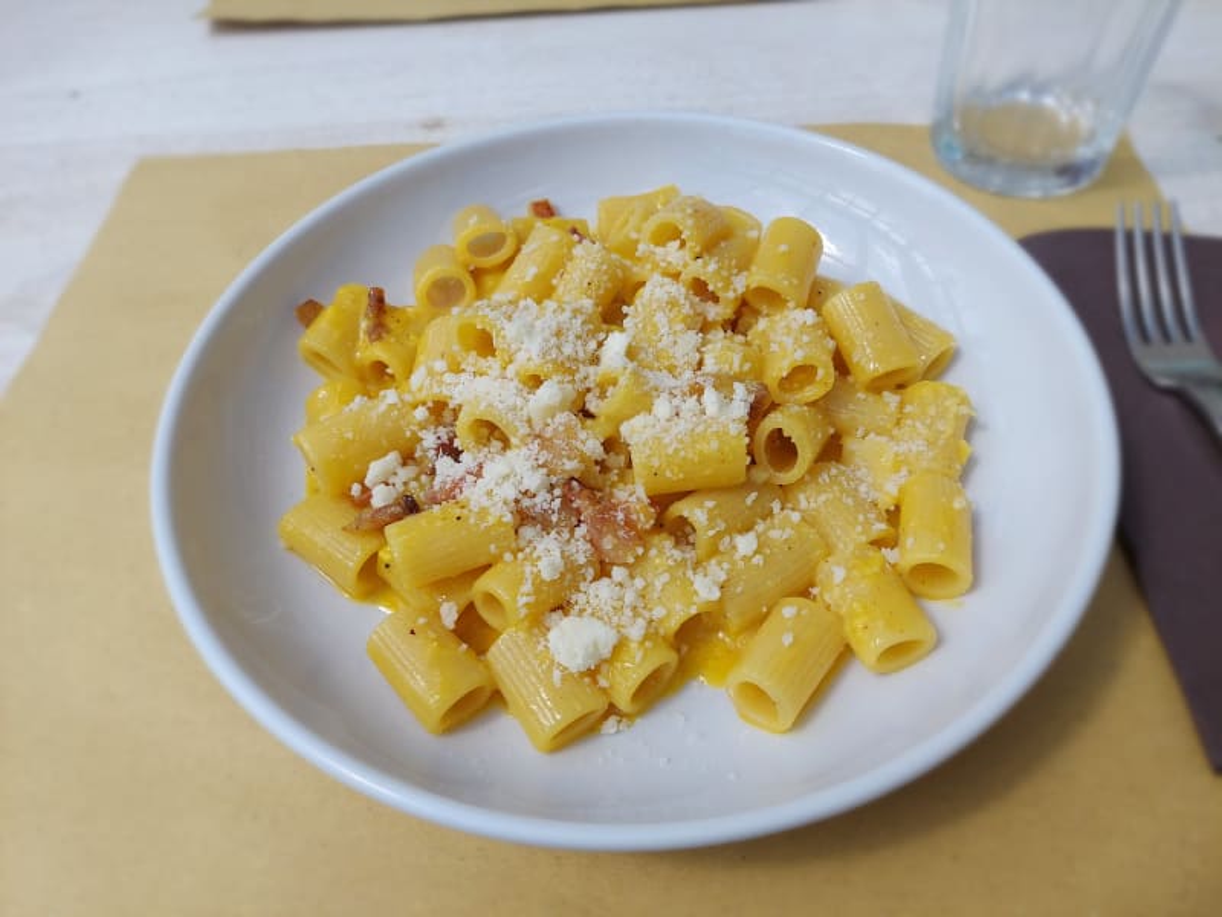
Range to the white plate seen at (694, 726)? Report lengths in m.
around 0.297 meters
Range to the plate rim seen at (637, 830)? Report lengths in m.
around 0.257 meters
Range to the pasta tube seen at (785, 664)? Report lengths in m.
around 0.292 meters
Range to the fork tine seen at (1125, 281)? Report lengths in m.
around 0.376 meters
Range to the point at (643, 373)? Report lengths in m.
around 0.329 meters
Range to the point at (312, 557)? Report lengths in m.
around 0.325 meters
